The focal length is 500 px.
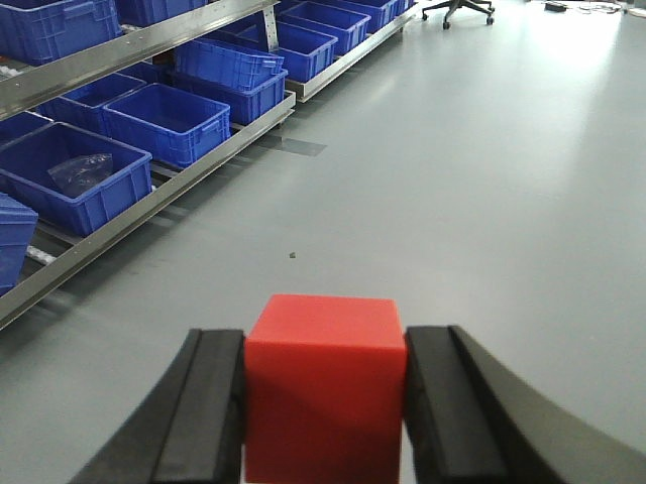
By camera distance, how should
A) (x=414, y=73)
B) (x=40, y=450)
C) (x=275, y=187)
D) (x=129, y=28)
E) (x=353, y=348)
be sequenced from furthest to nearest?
(x=414, y=73)
(x=275, y=187)
(x=129, y=28)
(x=40, y=450)
(x=353, y=348)

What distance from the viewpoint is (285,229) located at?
1.961 meters

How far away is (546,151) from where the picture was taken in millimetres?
2304

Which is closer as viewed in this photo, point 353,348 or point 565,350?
point 353,348

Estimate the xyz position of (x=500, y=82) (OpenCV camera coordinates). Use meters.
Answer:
(1.067, -0.870, 3.048)

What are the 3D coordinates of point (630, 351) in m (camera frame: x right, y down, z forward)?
(0.817, 0.337, 1.346)

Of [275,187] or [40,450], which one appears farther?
[275,187]

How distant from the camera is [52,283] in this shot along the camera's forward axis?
1.568m

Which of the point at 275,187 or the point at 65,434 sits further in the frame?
the point at 275,187

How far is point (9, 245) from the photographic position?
4.486 feet

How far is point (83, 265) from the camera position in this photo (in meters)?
1.671

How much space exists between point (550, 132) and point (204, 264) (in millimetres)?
1765

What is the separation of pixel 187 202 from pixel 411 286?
1076 mm

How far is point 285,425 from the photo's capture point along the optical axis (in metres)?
0.107

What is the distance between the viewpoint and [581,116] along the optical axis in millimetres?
2562

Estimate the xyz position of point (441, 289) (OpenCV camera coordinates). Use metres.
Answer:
(0.378, 0.208, 1.610)

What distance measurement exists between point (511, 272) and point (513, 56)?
2.275m

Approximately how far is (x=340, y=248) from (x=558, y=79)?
2.022m

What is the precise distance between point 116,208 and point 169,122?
649 mm

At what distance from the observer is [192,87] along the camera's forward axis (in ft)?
7.577

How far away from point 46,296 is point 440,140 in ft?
6.021

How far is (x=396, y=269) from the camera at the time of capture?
1.713m

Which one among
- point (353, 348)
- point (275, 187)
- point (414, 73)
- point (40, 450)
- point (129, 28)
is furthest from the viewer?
point (414, 73)
